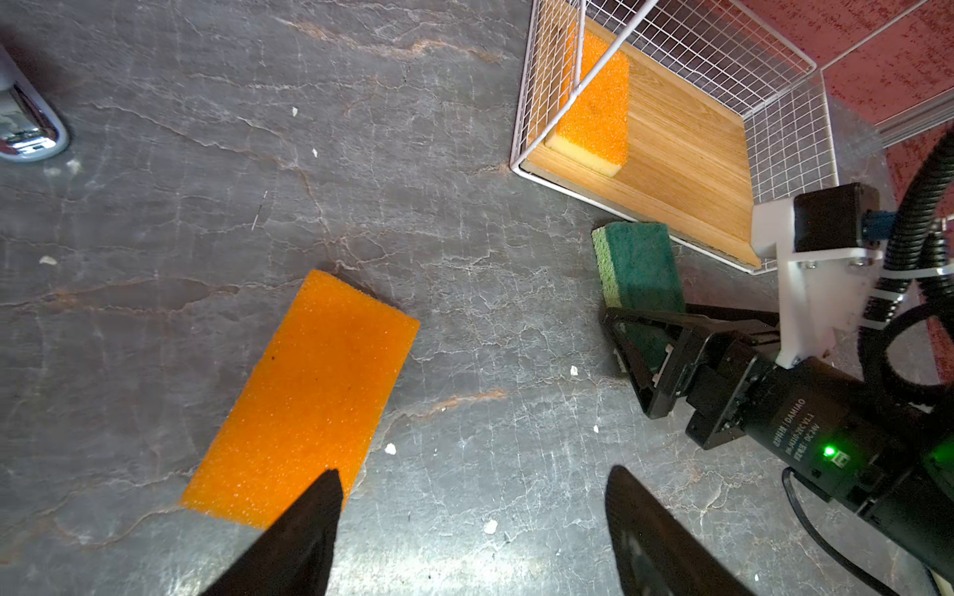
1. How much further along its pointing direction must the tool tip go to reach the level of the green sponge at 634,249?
21 centimeters along the approach axis.
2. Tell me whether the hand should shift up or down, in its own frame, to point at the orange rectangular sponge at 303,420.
The gripper should go down.
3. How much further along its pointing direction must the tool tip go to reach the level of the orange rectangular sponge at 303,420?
6 centimeters along the approach axis.
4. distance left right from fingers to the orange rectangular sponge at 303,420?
Probably 8 centimeters to the left.
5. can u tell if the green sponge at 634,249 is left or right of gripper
I'd say right.
